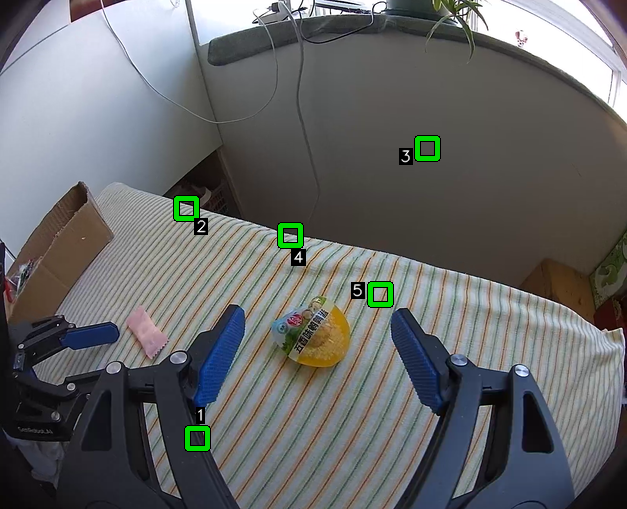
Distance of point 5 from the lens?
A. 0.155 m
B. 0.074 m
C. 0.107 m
A.

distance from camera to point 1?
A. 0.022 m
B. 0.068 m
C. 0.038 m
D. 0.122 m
C.

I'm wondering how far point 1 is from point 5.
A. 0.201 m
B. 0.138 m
B.

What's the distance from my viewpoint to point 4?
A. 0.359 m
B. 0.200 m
B.

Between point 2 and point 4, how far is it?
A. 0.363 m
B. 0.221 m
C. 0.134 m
C.

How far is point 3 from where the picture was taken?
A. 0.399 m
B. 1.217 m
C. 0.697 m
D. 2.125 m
A.

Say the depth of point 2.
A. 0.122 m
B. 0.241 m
B.

